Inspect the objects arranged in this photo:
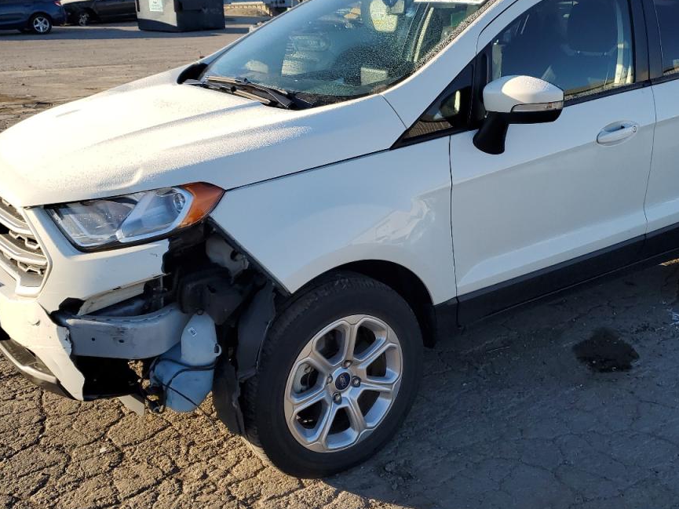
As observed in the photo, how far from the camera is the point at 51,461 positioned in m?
3.22

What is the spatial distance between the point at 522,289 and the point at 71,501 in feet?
6.65

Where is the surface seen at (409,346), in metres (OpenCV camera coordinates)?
(0.29, 0.37, 3.13)

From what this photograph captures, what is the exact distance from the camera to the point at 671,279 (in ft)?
16.3

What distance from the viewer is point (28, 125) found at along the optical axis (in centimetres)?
341

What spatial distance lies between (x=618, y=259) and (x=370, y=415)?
5.07 ft

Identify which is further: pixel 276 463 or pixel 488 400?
pixel 488 400

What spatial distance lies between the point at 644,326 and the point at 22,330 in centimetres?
327

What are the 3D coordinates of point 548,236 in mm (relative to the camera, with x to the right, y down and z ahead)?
(963, -82, 3462)

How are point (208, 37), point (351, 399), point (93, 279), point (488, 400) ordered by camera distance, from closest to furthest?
point (93, 279), point (351, 399), point (488, 400), point (208, 37)

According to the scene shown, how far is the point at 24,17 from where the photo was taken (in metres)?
24.0

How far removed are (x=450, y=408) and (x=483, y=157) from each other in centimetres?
121

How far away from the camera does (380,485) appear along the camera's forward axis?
10.1 feet

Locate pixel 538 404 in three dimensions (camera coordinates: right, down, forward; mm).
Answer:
(938, 707, 3584)

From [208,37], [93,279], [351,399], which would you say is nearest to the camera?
[93,279]

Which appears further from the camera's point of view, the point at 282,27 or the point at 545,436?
the point at 282,27

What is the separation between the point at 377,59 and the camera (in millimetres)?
3308

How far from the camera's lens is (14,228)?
2849mm

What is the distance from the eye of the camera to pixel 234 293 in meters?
2.73

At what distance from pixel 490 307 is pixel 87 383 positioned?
167 centimetres

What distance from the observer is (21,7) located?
23.9m

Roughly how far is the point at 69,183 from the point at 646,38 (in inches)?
111

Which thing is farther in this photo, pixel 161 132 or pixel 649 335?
pixel 649 335
